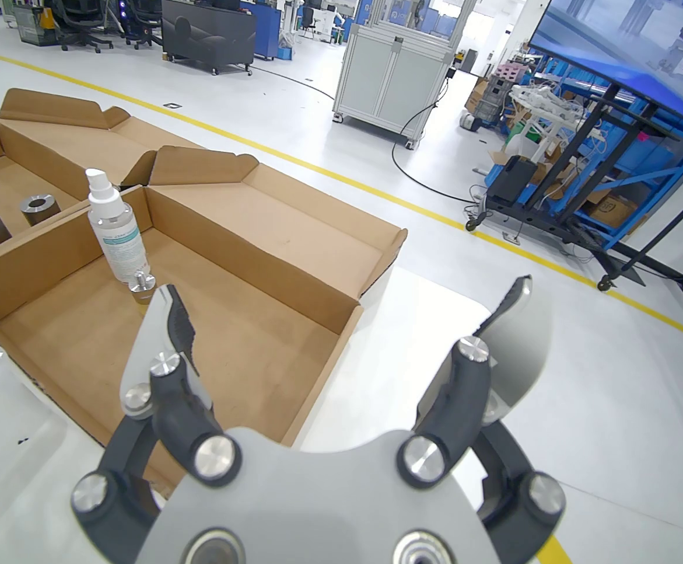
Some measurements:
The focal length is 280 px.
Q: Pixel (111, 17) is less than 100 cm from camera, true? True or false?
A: False.
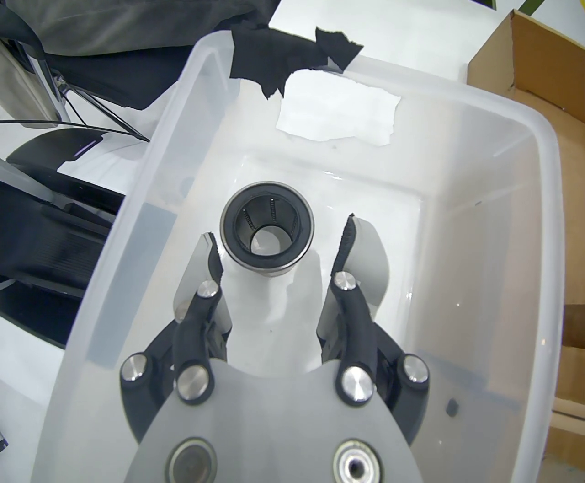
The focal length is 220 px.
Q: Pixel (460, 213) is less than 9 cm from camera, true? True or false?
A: False.
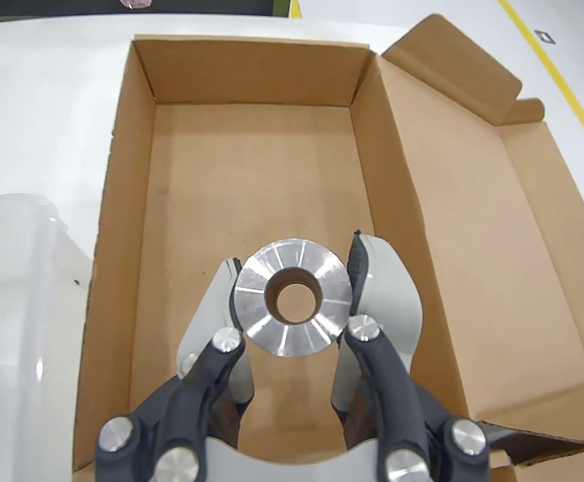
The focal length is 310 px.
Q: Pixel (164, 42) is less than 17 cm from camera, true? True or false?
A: False.
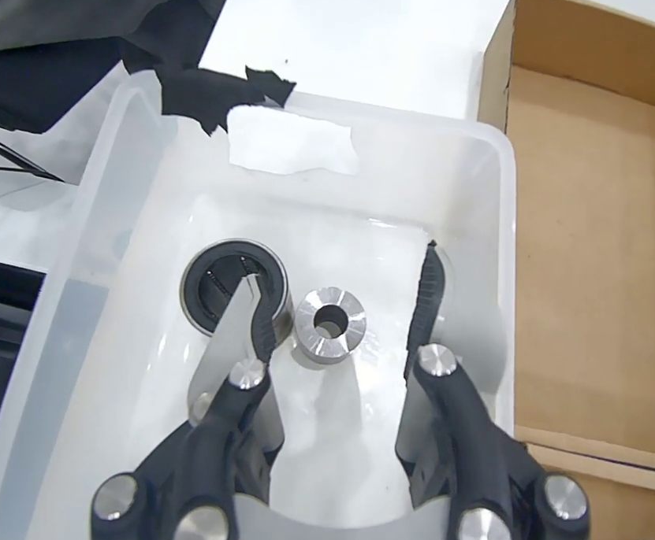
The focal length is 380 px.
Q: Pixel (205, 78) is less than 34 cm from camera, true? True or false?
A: True.
